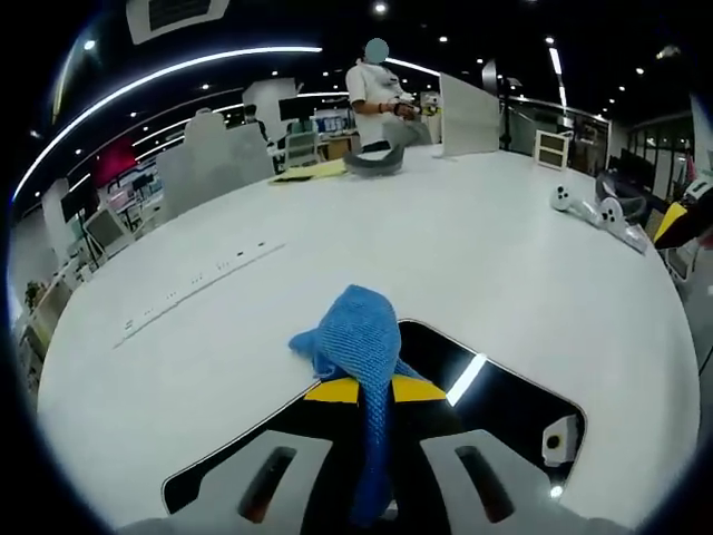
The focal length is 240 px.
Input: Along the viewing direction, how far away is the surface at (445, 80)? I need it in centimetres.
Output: About 64.1 centimetres.
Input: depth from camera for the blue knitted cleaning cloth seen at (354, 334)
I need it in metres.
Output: About 0.118 metres.
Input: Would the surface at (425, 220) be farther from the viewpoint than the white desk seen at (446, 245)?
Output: Yes.
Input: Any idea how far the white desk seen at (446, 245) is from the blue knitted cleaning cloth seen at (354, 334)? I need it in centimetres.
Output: About 18.2 centimetres.
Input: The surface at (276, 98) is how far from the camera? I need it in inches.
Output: About 167.9 inches.
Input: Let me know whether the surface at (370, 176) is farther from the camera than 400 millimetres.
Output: Yes.
